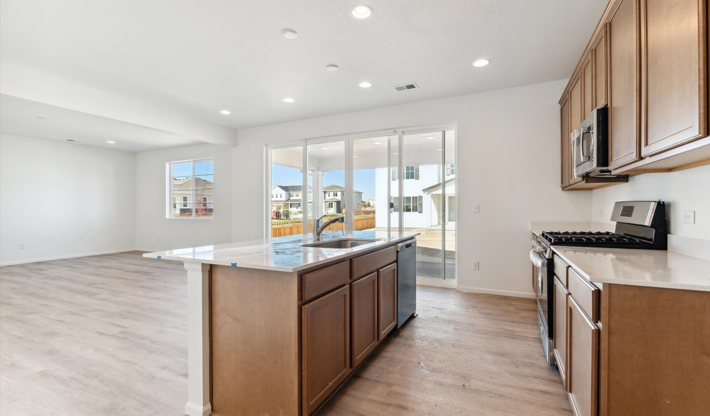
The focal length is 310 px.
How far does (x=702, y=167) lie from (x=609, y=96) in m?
0.68

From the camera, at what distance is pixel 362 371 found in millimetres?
2260

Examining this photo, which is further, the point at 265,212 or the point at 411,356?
the point at 265,212

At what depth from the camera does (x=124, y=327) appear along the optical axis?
306 cm

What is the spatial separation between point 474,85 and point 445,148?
3.05 ft

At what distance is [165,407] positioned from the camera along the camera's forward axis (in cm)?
187

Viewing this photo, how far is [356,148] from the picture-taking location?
527cm

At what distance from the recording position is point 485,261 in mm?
4227

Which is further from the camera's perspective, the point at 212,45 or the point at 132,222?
the point at 132,222

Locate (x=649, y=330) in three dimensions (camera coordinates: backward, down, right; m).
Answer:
(-1.22, 0.48, 1.15)

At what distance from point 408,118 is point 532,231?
2.30m

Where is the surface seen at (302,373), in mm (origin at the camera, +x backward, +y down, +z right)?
(-1602, 847, -267)

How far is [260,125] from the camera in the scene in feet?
19.8

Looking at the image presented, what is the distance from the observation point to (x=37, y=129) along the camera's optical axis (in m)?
5.79

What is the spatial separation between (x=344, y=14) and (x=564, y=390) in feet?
10.2

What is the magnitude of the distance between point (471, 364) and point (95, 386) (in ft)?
8.54

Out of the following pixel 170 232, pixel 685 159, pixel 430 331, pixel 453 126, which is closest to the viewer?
pixel 685 159

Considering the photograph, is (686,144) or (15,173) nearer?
(686,144)

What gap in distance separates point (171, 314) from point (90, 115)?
2.89 meters

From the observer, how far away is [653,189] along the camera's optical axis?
226 cm

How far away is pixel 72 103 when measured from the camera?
381 centimetres

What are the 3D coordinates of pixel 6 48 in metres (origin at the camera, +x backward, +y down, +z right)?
(-3.00, -1.52, -3.34)

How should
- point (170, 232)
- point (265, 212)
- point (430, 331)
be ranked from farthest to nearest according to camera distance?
point (170, 232) → point (265, 212) → point (430, 331)
